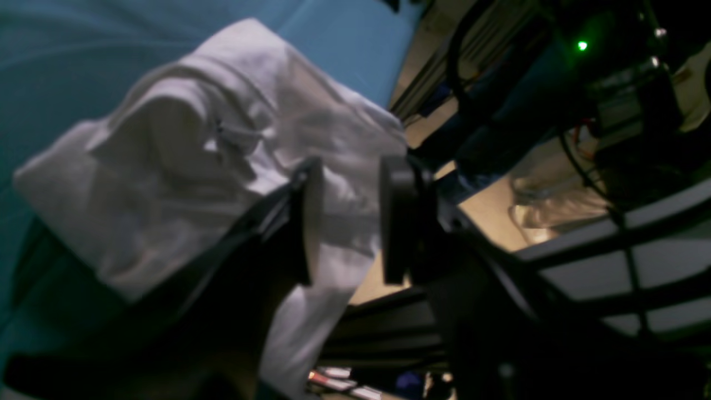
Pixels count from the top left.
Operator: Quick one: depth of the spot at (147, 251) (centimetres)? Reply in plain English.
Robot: Seen from the camera, the spot at (147, 251) lies at a depth of 19.5 centimeters.
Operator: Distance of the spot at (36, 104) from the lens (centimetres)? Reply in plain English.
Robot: The camera is separated from the spot at (36, 104) by 21.5 centimeters.
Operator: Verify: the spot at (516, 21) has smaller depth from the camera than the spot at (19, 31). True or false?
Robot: false
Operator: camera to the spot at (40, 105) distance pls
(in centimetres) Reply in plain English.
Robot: The range from the camera to the spot at (40, 105) is 21.7 centimeters.
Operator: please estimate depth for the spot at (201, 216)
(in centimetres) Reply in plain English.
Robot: In camera coordinates, the spot at (201, 216) has a depth of 21.5 centimeters.
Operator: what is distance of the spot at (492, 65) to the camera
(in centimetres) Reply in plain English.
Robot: From where the picture was taken, the spot at (492, 65) is about 84.0 centimeters away.
